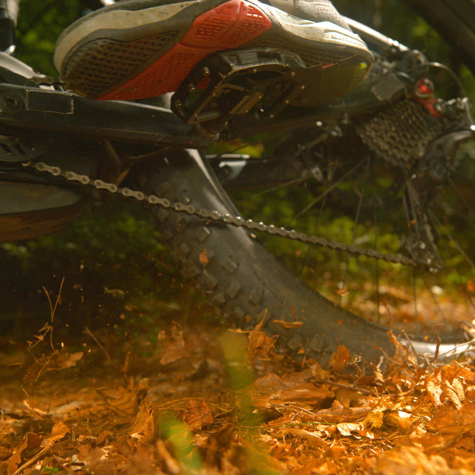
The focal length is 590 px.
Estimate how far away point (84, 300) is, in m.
0.601
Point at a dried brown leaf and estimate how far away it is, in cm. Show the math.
Location: (305, 394)
Endpoints: (276, 394), (333, 393)
Size in pixels = √((333 - 276)² + (394 - 393)²) = 57 px
Actual size ≈ 5.4 cm
Distance from the camera = focal length · actual size / size in pixels = 590 · 5.4 / 57 = 55.9 cm
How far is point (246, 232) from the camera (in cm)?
60.7
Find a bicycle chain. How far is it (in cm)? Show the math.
Location: (223, 218)
Endpoints: (21, 164), (426, 266)
Size in pixels = √((426 - 21)² + (266 - 164)²) = 418 px
Actual size ≈ 41.6 cm
Distance from the camera = focal length · actual size / size in pixels = 590 · 41.6 / 418 = 58.7 cm
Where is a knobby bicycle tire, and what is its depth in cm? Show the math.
Location: (251, 269)
Endpoints: (137, 171), (377, 359)
Size in pixels = √((377 - 137)² + (359 - 171)²) = 305 px
Actual size ≈ 30.6 cm
Distance from the camera = focal length · actual size / size in pixels = 590 · 30.6 / 305 = 59.2 cm
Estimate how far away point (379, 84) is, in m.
0.697
